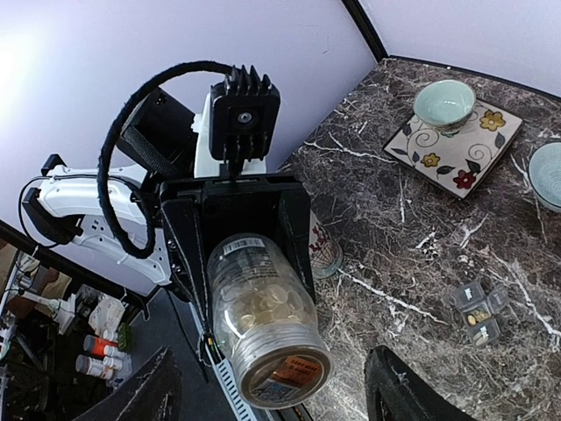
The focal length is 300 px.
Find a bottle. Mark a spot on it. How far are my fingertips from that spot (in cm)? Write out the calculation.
Where the fingertips would meet: at (273, 363), depth ≈ 9.4 cm
Bottle: at (264, 310), depth ≈ 12.0 cm
Ahead = object depth − fingertip depth = 12.0 − 9.4 = 2.6 cm
Right of the fingertips ≈ -0.4 cm
Down from the fingertips ≈ -1.1 cm
Straight-line distance = √(ahead² + right² + down²) = √(2.6² + (-0.4)² + (-1.1)²) = 2.9 cm
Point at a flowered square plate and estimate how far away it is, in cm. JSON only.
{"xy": [454, 161], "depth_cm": 44.8}
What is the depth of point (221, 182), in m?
0.200
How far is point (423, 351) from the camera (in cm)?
34.5
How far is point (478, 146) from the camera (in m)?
0.429
